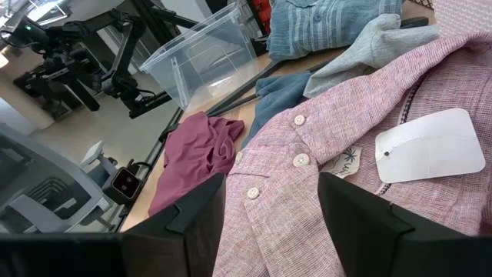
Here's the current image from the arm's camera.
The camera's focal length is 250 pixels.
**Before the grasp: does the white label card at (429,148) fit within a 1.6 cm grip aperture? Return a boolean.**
false

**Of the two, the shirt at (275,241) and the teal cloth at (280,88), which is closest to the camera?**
shirt

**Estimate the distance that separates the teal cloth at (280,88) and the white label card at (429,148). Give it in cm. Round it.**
30

